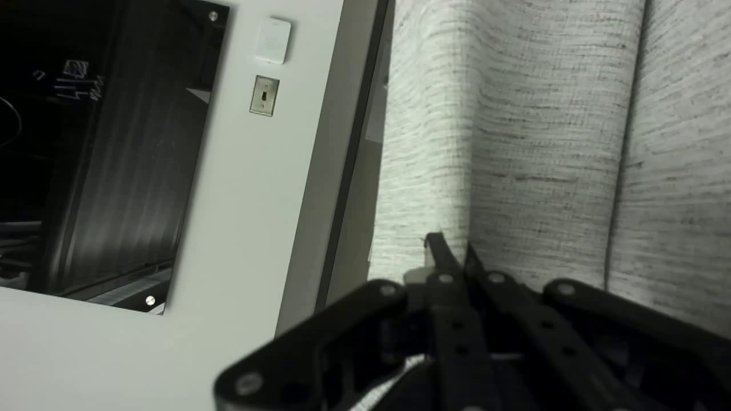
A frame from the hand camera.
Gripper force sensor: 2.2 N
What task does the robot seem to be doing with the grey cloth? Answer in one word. Folding
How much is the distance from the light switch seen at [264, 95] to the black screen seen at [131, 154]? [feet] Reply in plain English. The straight-line distance between the light switch seen at [264, 95] and the black screen seen at [131, 154] is 1.4 ft.
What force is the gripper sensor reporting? It reports 2.2 N.
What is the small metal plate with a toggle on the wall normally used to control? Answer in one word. Lighting
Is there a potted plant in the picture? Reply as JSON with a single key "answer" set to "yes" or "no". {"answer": "no"}
